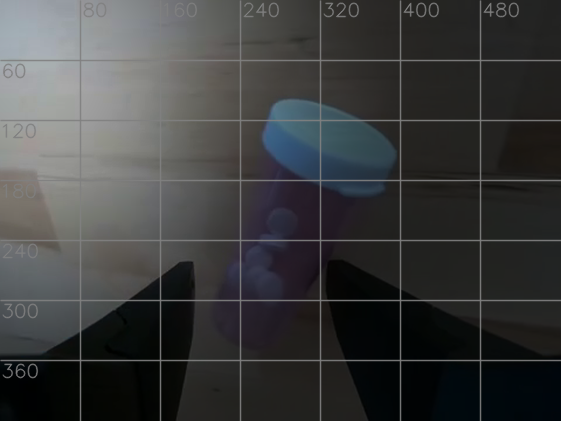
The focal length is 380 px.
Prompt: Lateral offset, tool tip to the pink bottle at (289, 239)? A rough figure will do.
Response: right by 3 mm

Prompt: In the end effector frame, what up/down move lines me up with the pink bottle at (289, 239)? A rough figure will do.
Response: up by 19 mm

